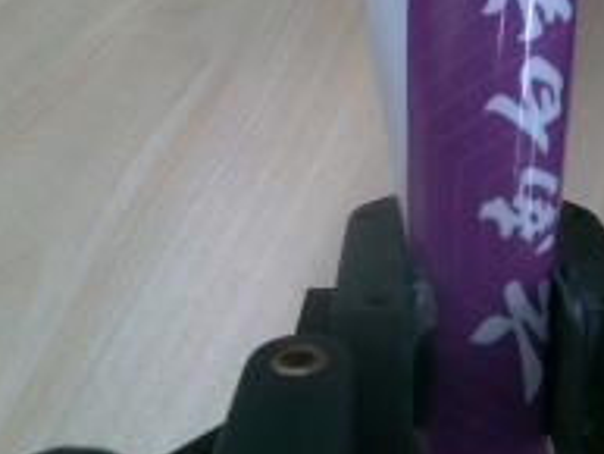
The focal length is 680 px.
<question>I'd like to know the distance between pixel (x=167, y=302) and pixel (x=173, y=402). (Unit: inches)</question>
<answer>1.0</answer>
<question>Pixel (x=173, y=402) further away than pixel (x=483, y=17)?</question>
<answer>yes</answer>
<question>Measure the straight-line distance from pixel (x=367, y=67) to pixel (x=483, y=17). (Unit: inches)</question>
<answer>5.3</answer>
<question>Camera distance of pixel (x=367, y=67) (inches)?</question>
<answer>8.1</answer>
